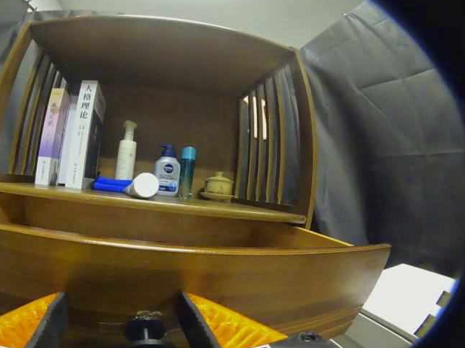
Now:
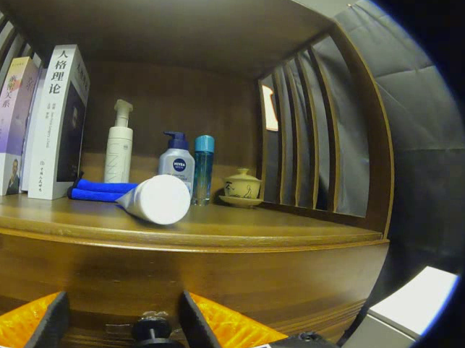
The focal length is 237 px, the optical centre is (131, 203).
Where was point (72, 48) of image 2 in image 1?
[94, 84]
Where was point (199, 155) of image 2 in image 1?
[184, 161]
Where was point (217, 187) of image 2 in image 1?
[199, 186]
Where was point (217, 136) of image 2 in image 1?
[201, 146]
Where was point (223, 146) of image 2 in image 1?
[207, 153]
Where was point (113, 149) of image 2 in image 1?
[121, 156]
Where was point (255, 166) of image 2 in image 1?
[232, 169]
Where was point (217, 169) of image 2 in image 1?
[199, 172]
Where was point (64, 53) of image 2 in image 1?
[88, 87]
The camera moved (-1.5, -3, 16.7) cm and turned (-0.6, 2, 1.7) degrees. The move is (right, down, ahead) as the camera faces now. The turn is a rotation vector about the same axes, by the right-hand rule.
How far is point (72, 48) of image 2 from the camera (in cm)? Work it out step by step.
In image 1: (94, 84)
Lens distortion: too large to triangulate
Depth by eye ≈ 27.0 cm
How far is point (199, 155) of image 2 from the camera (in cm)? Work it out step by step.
In image 1: (184, 161)
Lens distortion: too large to triangulate
Depth by eye ≈ 40.0 cm
